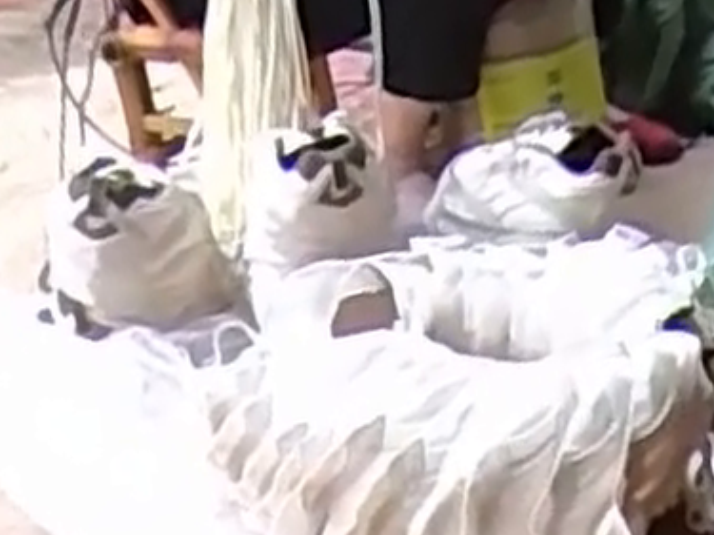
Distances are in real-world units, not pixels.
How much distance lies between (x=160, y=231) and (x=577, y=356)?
50.7cm

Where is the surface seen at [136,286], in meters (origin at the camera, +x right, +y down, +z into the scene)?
(-0.224, 0.019, 1.587)

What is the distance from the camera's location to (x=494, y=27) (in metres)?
1.552

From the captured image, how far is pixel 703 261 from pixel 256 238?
0.457 metres

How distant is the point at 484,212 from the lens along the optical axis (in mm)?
1548

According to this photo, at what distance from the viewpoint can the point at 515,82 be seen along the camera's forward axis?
1645 mm

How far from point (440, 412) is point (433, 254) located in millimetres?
237

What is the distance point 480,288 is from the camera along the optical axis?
1.346 metres

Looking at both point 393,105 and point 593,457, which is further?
point 393,105

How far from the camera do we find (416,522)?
3.760 feet

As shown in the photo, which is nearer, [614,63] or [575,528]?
[575,528]

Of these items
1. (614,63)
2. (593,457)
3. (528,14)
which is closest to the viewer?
(593,457)

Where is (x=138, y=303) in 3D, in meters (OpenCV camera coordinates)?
(-0.225, 0.037, 1.608)

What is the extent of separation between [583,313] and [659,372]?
0.211 metres

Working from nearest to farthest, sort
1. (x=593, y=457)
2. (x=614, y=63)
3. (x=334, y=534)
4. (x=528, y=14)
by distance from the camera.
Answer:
1. (x=593, y=457)
2. (x=334, y=534)
3. (x=528, y=14)
4. (x=614, y=63)

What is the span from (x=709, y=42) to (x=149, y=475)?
82.5cm

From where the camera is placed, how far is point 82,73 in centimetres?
218.1

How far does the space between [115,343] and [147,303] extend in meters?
0.060

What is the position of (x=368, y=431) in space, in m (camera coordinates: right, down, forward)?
(0.010, 0.127, 1.189)

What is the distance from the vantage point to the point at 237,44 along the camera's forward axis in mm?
1644

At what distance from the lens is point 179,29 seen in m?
1.846

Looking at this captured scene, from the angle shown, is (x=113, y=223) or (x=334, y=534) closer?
(x=334, y=534)

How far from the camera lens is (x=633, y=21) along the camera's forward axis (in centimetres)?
177.0
